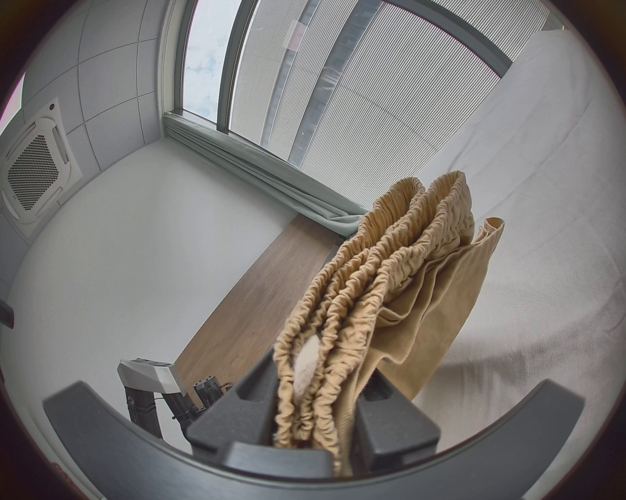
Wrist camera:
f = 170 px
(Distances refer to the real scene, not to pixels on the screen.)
what is distance between the point at <379, 119> and the point at <397, 158>
Answer: ~255 mm
what is distance between the point at <252, 215> and the point at <216, 262>
Answer: ~470 mm
what is distance between the point at <253, 195> and the point at <441, 137>
Answer: ~1421 mm
What's the range from the camera to the point at <253, 195>?
Answer: ~1388 mm
Tell me the distance between the camera and the point at <416, 131>.
Answer: ~726 mm
How far is the point at <441, 137> from where the picture was taken?
Answer: ~675 mm
Say which is more distant from the camera: the point at <379, 119> or the point at <252, 215>.
Answer: the point at <252, 215>
Range to the point at <216, 262>?
Answer: ~1004 mm
